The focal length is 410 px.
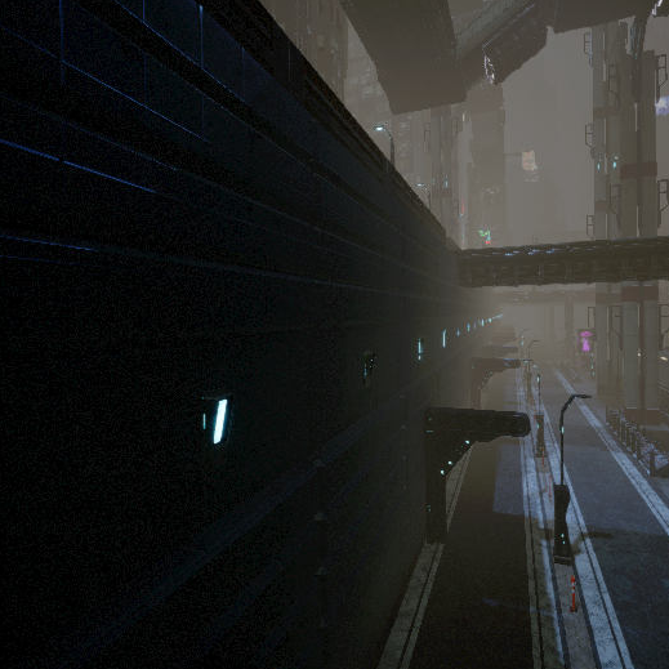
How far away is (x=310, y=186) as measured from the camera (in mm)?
6767

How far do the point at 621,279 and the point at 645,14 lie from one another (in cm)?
1938

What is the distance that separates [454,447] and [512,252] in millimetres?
14546

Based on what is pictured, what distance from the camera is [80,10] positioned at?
322 centimetres

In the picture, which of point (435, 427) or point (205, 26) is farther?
point (435, 427)

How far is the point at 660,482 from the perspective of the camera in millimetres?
19610

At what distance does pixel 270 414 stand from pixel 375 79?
72725 millimetres

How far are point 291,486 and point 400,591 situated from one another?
29.3ft

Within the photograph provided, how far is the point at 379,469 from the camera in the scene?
1025 centimetres

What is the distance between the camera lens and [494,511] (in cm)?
1759

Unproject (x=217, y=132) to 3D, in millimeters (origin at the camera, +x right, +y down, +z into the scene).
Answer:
(-1319, -2303, 4671)

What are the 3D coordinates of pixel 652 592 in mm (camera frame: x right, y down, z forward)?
(9589, 7729, 12185)

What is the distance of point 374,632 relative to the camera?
10.5 metres

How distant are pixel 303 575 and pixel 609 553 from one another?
13175 millimetres

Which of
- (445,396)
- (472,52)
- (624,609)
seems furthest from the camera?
(472,52)

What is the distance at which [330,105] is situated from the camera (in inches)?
341

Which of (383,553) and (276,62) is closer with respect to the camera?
(276,62)

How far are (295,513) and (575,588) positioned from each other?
1122 centimetres

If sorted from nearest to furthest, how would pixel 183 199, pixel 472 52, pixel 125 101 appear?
pixel 125 101 → pixel 183 199 → pixel 472 52

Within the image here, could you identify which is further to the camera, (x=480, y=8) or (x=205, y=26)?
(x=480, y=8)

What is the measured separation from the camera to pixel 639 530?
15.5m

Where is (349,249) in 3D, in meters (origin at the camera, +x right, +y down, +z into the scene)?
(0.34, -1.76, 8.41)

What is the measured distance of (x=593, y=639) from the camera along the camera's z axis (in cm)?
1064
